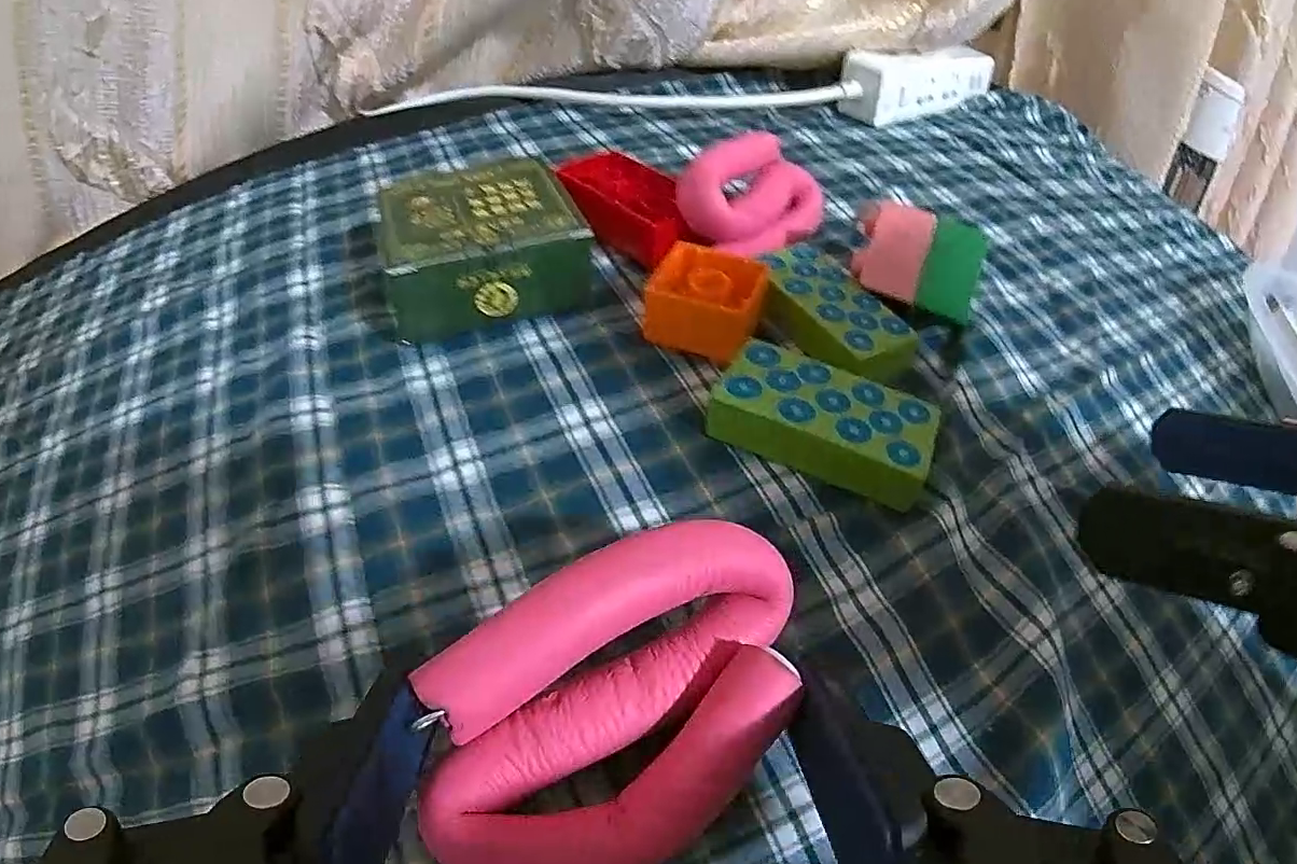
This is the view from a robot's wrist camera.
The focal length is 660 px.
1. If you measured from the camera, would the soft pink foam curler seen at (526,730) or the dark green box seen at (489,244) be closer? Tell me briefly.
The soft pink foam curler is nearer.
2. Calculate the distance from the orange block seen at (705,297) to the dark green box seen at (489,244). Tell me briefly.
I'd say 6.8cm.
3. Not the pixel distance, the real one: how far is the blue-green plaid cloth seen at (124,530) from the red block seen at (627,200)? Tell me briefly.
20.6cm
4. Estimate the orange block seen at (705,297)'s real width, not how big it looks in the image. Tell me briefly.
About 3.4cm, judging by the image.
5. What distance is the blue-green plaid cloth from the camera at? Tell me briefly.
I'd say 16.2cm.
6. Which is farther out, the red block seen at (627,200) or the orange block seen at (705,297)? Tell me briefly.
The red block, I'd say.
